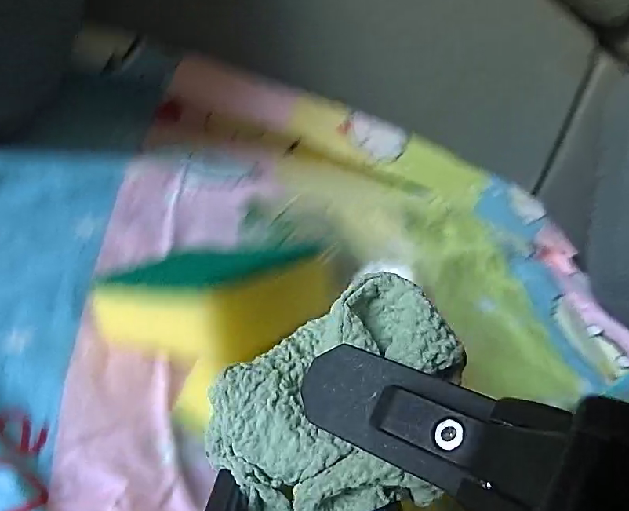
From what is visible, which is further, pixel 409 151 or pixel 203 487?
pixel 409 151

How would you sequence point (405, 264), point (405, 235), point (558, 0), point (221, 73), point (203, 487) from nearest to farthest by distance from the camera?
point (203, 487), point (405, 264), point (405, 235), point (221, 73), point (558, 0)

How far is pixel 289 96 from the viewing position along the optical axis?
1.520 ft

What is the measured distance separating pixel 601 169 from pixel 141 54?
53.7 centimetres

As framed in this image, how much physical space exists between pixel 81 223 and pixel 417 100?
0.384 meters

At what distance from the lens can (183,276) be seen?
0.169m

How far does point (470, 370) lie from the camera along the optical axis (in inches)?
11.31

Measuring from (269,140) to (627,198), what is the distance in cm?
40.9

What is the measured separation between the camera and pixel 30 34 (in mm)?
260

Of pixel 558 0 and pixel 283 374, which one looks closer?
pixel 283 374

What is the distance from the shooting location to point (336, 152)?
47.7 cm

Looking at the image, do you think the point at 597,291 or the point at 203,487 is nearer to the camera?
the point at 203,487

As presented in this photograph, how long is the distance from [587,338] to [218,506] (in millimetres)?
445

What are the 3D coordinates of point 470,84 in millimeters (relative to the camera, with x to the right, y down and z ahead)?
(177, -204, 518)

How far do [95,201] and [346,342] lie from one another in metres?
0.229

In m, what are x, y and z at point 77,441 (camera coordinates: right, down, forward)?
(-0.089, 0.066, 0.155)

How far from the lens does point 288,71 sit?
466 mm

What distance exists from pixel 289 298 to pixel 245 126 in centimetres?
32.9

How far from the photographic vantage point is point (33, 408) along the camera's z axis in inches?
6.21

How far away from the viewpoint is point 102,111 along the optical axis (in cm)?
38.6

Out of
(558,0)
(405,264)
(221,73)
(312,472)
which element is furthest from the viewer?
(558,0)

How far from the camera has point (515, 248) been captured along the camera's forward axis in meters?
0.519

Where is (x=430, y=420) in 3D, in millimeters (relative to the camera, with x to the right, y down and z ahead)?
(20, 28, 79)
